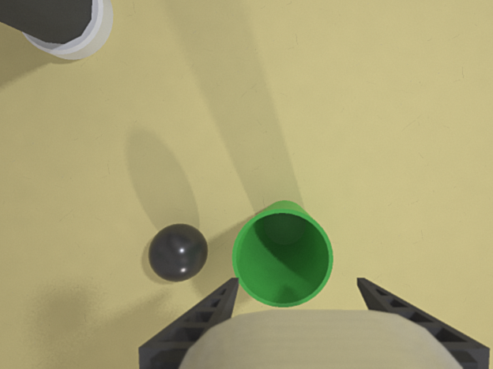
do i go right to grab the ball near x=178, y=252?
Nope
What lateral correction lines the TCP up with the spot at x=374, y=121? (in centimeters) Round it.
Right: 9 cm
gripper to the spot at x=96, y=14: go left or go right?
Left
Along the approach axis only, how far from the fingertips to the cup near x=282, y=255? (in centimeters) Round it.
13 cm
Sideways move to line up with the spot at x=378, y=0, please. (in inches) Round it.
Right: 4 in
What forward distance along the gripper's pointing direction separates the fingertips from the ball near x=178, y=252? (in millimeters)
113 mm
